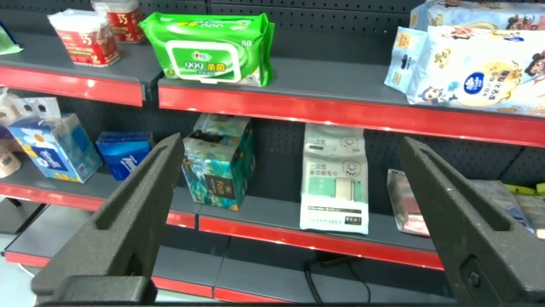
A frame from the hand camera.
camera distance: the spot at x=273, y=53 less than the spot at x=391, y=221?
Answer: yes
Say which is more distant from the camera: the spot at x=19, y=165 or the spot at x=68, y=232.
Answer: It's the spot at x=68, y=232.
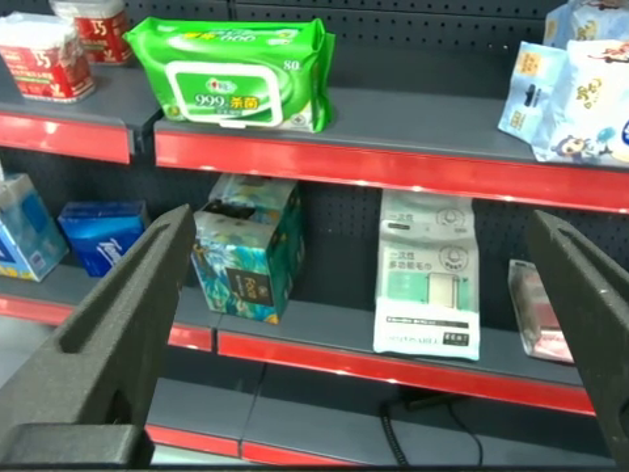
camera distance: the spot at x=488, y=126 less than the spot at x=30, y=210?
Answer: yes
Say which is more distant from the camera: the spot at x=627, y=260 or the spot at x=144, y=114.
Answer: It's the spot at x=627, y=260.
